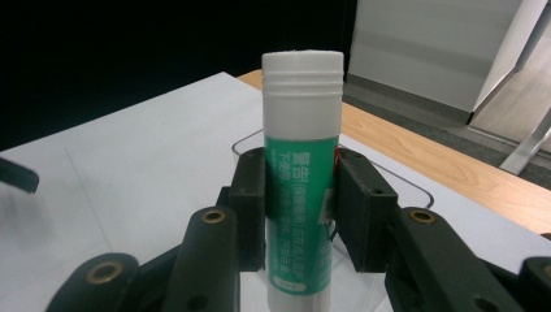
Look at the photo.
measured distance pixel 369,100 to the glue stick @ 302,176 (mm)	1731
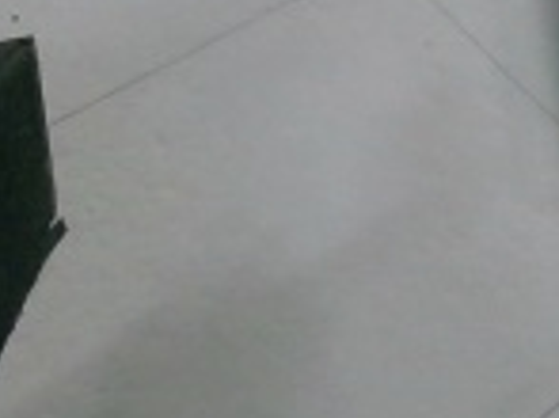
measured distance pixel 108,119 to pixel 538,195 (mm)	80
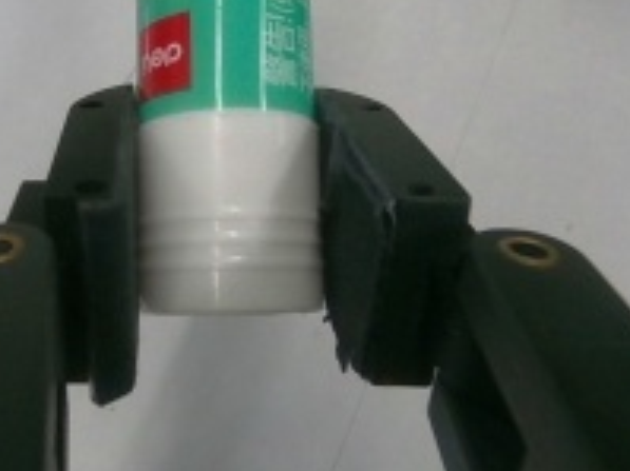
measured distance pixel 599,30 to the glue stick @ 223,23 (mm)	182
